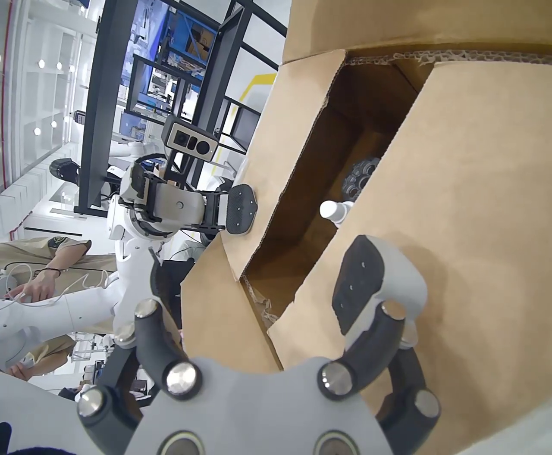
<question>the depth at the white-capped bottle seen at (332,211) in centimeters? Roughly is fine. Answer in JSON.</question>
<answer>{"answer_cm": 16}</answer>
<question>Quick one: depth of pixel (224,255) in centimeters? Roughly is fine. Answer in JSON.</question>
<answer>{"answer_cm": 28}</answer>
<question>Find the difference in distance from the camera, pixel (307,193) versus pixel (447,58). Use centimeters. Roughly is fine. Answer in JSON.</question>
<answer>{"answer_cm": 25}</answer>
<question>How far off is pixel (74,426) from whoever took this picture in centimeters? Roughly is fine. Answer in JSON.</question>
<answer>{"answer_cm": 31}</answer>
<question>At what distance from the camera does pixel (431,77) appear in centimeters? Roughly is fine. Answer in JSON.</question>
<answer>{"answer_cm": 10}</answer>
<question>Give the depth of pixel (290,158) relative to the camera. Use centimeters. Roughly is fine. Answer in JSON.</question>
<answer>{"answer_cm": 20}</answer>
<question>How far does pixel (192,271) lie from the point of view of this shot in centimeters? Roughly is fine. Answer in JSON.</question>
<answer>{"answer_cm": 34}</answer>
